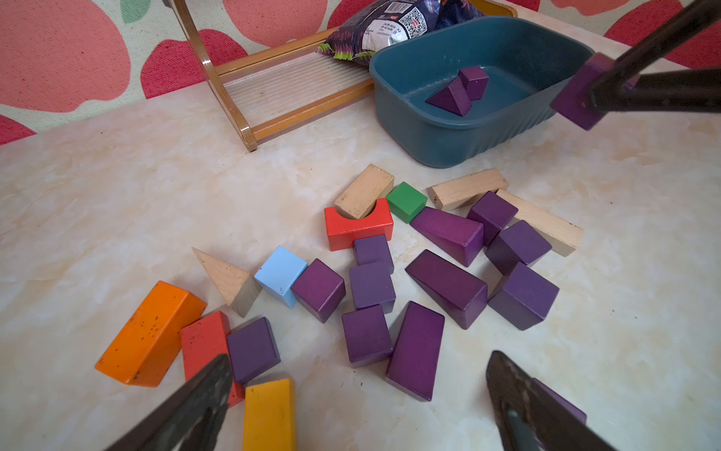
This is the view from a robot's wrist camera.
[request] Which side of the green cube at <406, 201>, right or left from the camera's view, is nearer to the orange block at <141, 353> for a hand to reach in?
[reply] left
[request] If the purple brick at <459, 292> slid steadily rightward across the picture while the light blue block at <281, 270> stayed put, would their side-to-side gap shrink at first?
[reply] no
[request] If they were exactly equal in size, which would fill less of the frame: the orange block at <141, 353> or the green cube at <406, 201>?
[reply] the green cube
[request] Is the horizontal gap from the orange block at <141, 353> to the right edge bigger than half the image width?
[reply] yes
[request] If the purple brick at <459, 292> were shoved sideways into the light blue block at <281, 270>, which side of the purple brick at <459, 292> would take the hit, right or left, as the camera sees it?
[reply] left
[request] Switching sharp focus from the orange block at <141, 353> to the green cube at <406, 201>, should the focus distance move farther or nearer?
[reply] farther
